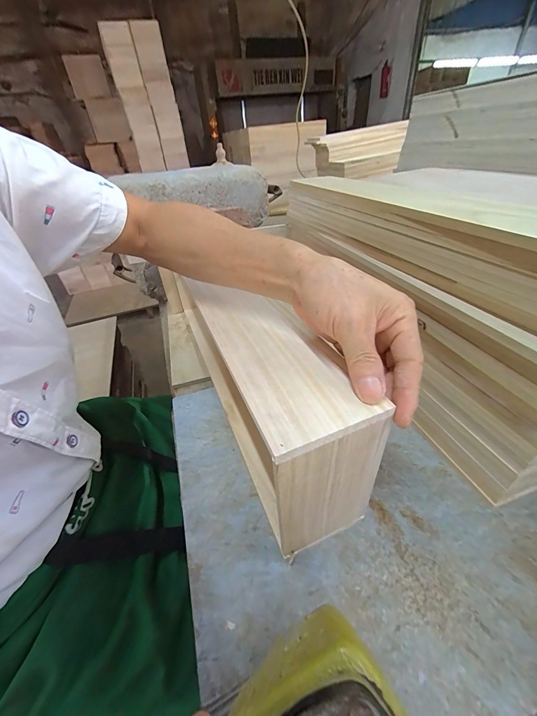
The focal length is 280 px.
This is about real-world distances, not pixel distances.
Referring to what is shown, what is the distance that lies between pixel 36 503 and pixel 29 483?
17mm

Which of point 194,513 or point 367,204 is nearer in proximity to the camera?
point 194,513

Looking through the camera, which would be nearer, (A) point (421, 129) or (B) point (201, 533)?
(B) point (201, 533)

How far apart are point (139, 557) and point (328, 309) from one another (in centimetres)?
34.9

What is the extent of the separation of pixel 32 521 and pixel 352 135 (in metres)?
1.403

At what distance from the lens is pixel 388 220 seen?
12.73 inches

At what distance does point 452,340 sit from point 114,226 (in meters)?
0.349

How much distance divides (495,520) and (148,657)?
0.372 meters

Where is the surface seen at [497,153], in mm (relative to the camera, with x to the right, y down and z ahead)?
(415, -372, 510)

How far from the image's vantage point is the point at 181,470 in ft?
1.126

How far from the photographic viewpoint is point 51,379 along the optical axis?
0.242 m

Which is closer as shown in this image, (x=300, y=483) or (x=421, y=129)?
(x=300, y=483)

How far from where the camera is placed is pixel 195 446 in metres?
0.373

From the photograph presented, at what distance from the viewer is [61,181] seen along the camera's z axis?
0.778 ft

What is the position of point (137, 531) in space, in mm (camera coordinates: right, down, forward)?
(-156, 207, 336)

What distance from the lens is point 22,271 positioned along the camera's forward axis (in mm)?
223

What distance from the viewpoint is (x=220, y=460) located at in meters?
0.352

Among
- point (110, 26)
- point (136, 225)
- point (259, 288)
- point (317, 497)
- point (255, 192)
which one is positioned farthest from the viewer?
point (110, 26)

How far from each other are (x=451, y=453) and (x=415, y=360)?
0.203 meters

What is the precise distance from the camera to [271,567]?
0.851ft

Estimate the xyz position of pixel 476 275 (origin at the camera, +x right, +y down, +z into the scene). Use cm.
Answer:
(17.9, -7.1, 24.2)

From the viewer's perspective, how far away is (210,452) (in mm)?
363

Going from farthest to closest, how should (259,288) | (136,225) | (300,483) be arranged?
1. (136,225)
2. (259,288)
3. (300,483)
